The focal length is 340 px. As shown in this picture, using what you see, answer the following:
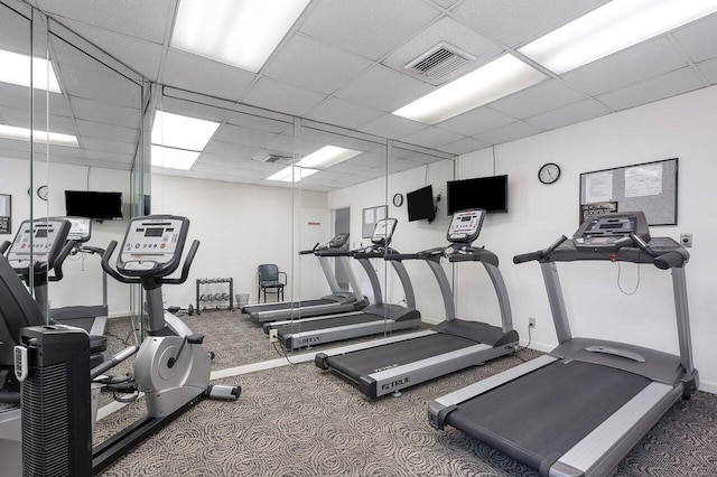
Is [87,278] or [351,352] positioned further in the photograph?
[351,352]

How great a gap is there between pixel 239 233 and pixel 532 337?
15.7 ft

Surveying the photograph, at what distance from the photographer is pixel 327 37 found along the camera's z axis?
2355mm

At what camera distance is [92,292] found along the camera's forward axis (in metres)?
2.81

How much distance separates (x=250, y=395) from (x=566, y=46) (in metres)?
3.69

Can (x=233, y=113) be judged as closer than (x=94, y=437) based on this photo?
No

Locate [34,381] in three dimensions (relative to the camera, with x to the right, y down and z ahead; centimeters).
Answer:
(-117, 52, 121)

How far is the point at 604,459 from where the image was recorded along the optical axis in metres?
1.69

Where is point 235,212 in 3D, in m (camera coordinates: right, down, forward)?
(-2.17, -0.47, 5.96)

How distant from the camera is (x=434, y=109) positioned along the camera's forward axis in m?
3.65

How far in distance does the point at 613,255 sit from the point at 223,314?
17.9 ft

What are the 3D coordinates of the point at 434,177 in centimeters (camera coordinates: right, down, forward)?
(117, -95, 521)

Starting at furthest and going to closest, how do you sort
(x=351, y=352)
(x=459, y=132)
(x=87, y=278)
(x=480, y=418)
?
1. (x=459, y=132)
2. (x=351, y=352)
3. (x=87, y=278)
4. (x=480, y=418)

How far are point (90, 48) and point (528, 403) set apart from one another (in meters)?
4.03

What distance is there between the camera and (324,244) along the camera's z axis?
4871 mm

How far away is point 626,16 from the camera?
2164mm

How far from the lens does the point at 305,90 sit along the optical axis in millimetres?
3172

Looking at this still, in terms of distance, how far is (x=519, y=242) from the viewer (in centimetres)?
443

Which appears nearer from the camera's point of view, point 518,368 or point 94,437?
point 94,437

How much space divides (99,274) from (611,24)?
430cm

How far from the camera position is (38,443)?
1.21 meters

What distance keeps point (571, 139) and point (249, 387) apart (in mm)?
4349

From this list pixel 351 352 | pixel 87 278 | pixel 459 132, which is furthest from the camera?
pixel 459 132
